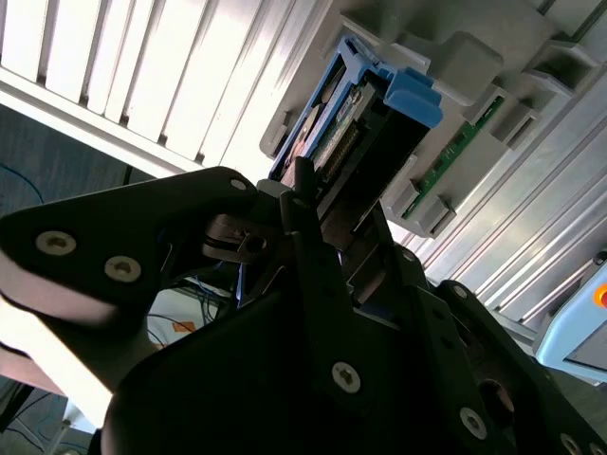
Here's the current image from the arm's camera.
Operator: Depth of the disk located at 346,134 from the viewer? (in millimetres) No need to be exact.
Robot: 137 millimeters
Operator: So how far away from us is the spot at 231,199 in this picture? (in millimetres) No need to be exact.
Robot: 105 millimeters
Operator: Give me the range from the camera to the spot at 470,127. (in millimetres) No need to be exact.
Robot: 326 millimeters
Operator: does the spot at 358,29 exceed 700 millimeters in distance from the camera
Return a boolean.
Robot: false
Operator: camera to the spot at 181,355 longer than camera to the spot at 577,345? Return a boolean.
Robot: false
